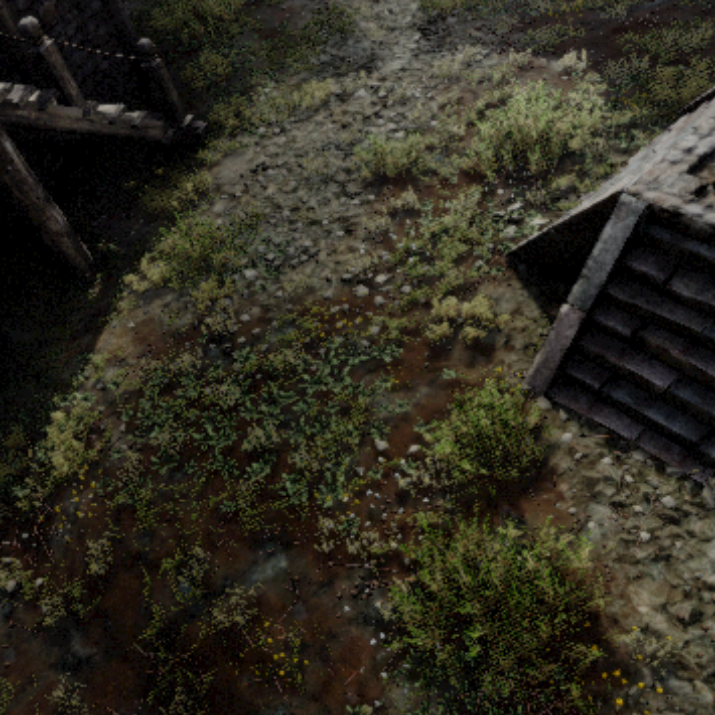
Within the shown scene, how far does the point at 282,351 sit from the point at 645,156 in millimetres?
5578

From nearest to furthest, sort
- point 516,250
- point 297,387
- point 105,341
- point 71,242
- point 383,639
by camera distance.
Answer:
point 383,639 → point 297,387 → point 516,250 → point 105,341 → point 71,242

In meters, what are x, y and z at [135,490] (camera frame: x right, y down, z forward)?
(-2.70, 1.65, 7.73)

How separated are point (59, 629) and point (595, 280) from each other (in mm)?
7136

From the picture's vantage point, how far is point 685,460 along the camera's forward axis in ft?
21.4

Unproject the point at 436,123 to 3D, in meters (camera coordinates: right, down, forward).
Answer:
(1.35, -3.86, 11.74)

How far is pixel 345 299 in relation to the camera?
30.0ft

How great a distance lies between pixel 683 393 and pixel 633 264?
1.45 metres

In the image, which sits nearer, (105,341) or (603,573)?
(603,573)

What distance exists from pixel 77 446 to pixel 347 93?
8.41 metres

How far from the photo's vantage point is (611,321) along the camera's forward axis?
23.3 feet

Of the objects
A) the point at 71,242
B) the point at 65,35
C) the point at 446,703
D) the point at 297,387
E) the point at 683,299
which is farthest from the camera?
the point at 65,35

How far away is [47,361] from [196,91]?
7.27 m

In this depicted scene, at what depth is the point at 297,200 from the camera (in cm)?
1111

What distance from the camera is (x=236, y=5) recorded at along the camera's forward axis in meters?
15.2

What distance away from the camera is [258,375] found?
28.1 ft

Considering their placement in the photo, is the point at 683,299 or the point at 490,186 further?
the point at 490,186

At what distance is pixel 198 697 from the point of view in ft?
20.1

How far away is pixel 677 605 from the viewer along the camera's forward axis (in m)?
5.57

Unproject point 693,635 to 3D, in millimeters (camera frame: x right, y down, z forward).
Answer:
(2995, 2475, 5365)

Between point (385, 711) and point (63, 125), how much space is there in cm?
927

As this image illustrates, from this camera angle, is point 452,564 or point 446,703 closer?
point 446,703

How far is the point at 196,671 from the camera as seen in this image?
20.4 ft
